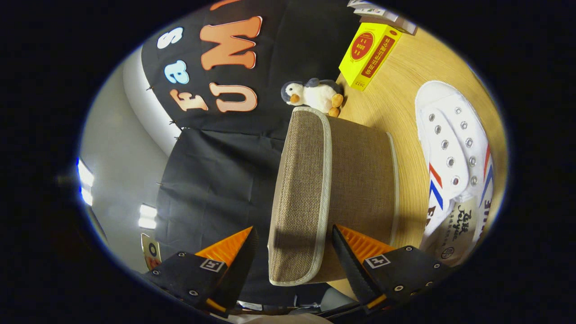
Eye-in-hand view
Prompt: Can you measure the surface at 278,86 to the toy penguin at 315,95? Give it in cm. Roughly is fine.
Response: 36 cm

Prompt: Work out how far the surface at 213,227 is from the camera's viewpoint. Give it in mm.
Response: 857 mm

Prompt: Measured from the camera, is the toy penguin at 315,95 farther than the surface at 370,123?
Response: Yes

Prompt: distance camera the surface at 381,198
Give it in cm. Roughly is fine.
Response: 17 cm

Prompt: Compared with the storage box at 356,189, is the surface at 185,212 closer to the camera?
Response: No

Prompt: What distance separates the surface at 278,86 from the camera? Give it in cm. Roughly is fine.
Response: 66 cm

